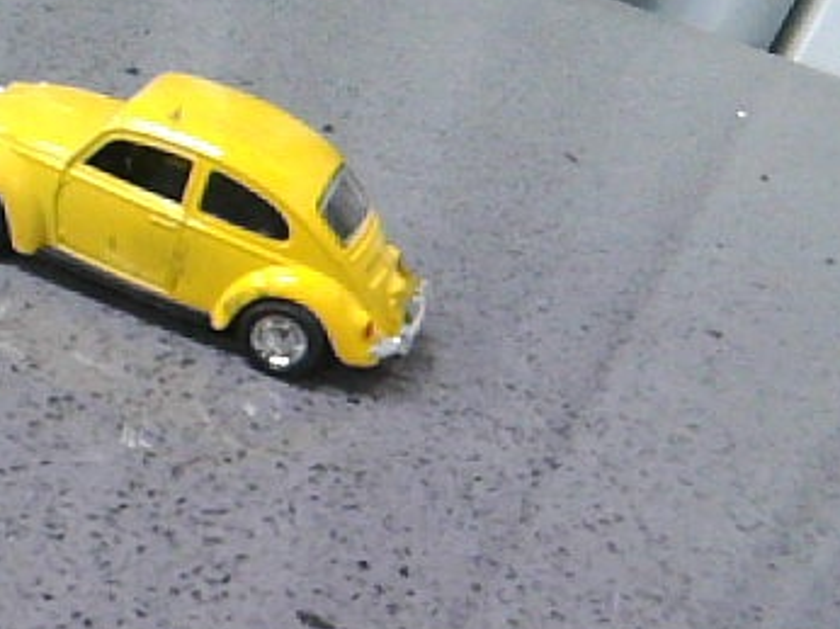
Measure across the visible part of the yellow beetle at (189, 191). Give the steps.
Real size ≈ 4.6 cm
Edge pixels: (149, 289), (232, 87)
Size in the image = √((232 - 149)² + (289 - 87)²) = 218 px
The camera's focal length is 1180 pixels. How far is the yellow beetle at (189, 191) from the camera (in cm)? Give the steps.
Depth = focal length × real size / size in the image = 1180 × 4.6 / 218 = 24.9 cm
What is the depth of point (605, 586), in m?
0.225
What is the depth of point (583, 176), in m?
0.394
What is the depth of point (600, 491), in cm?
25.0
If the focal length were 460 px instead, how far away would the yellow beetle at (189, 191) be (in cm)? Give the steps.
Depth = focal length × real size / size in the image = 460 × 4.6 / 218 = 9.7 cm
